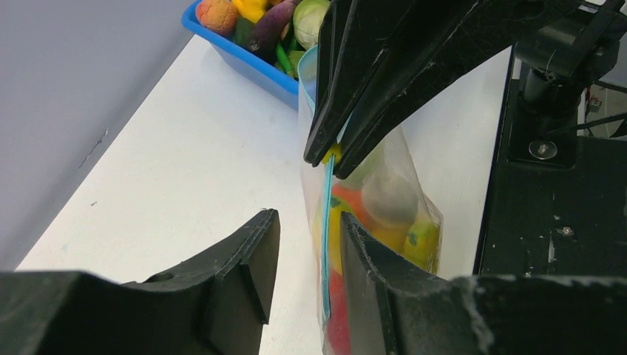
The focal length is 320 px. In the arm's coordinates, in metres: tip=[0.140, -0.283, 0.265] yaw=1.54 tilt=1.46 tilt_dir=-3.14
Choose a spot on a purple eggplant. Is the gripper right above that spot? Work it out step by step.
Purple eggplant: at (264, 36)
Spot straight below the gripper: (379, 314)
Error right in the picture: about -0.127 m
Error up in the picture: about 0.388 m
Picture right, in the arm's axes = (cos(yaw), sin(yaw)) = (cos(1.54), sin(1.54)) = (0.031, 1.000)
Picture up, in the arm's axes = (-sin(yaw), cos(yaw)) = (-1.000, 0.031)
Move = error right * picture right + error up * picture up = -0.127 * (0.031, 1.000) + 0.388 * (-1.000, 0.031) = (-0.392, -0.115) m
Target = tip + move = (0.140, -0.283) + (-0.392, -0.115) = (-0.252, -0.398) m
Distance to move = sqrt((-0.392)^2 + (-0.115)^2) = 0.409 m
Lined up (within 0.02 m)? 0.409 >= 0.02, so no
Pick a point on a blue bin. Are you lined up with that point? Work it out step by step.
Blue bin: at (251, 66)
Spot straight below the gripper: (379, 314)
Error right in the picture: about -0.134 m
Error up in the picture: about 0.310 m
Picture right, in the arm's axes = (cos(yaw), sin(yaw)) = (cos(1.54), sin(1.54)) = (0.031, 1.000)
Picture up, in the arm's axes = (-sin(yaw), cos(yaw)) = (-1.000, 0.031)
Move = error right * picture right + error up * picture up = -0.134 * (0.031, 1.000) + 0.310 * (-1.000, 0.031) = (-0.314, -0.124) m
Target = tip + move = (0.140, -0.283) + (-0.314, -0.124) = (-0.174, -0.407) m
Distance to move = sqrt((-0.314)^2 + (-0.124)^2) = 0.338 m
Lined up (within 0.02 m)? 0.338 >= 0.02, so no
